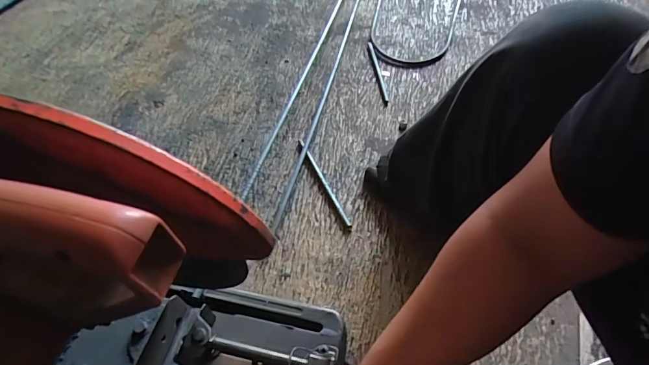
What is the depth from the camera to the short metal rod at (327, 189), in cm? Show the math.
Opposite edges: (297, 141), (350, 229)
Actual size parallel to the image plane: about 21.9 cm
Apparent size = sqrt((350 - 297)^2 + (229 - 141)^2) = 103 px
Focal length: about 380 px
Distance from the camera = focal length * actual size / apparent size = 380 * 21.9 / 103 = 80.8 cm
